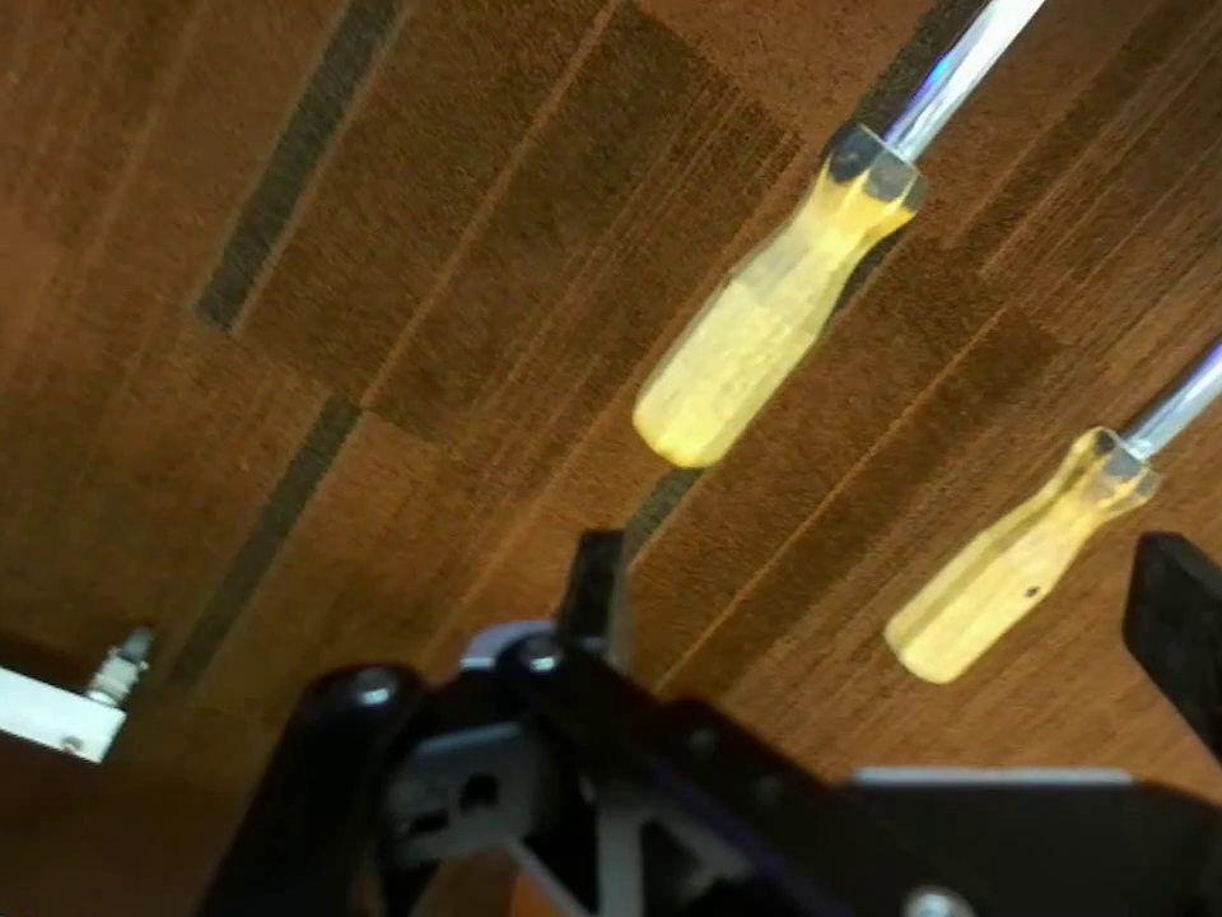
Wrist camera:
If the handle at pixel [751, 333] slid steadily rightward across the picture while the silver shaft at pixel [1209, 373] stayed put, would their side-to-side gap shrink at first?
yes
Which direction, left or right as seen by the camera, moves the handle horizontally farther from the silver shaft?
left
